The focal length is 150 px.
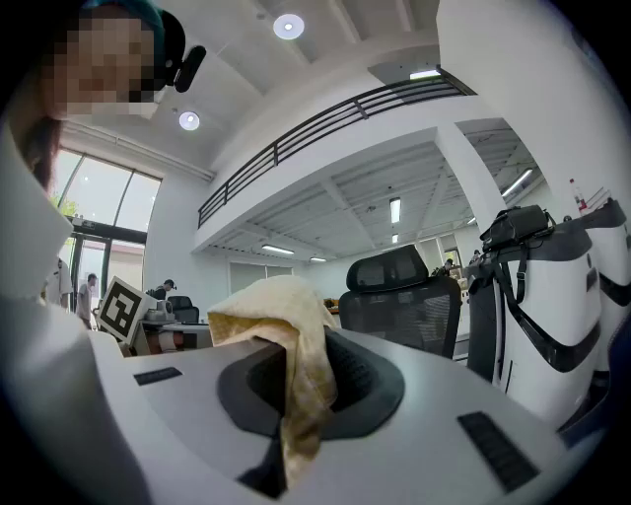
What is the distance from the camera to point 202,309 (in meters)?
3.341

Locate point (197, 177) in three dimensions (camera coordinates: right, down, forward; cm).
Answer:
(-374.1, -241.0, 364.7)

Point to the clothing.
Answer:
(280, 324)

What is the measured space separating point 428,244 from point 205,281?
8.339m

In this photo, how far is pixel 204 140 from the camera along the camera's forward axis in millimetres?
3217

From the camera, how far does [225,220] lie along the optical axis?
249.0 centimetres

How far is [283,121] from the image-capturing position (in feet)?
8.447

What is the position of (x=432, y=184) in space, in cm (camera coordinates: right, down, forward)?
(227.0, -135.1, 234.7)

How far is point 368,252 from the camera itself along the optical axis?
6565 mm

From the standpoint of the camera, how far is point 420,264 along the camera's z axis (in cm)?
46.2

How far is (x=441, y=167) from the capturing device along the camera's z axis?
1877 mm

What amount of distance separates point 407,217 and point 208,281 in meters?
5.932

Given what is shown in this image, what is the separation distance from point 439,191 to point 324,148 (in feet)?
7.982

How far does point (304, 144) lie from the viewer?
204.2 centimetres

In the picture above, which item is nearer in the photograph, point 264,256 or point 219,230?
point 219,230

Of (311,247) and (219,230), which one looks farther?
(311,247)

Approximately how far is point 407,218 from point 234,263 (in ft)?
18.302

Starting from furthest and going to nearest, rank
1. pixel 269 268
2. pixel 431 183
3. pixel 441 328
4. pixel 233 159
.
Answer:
pixel 269 268 > pixel 233 159 > pixel 431 183 > pixel 441 328
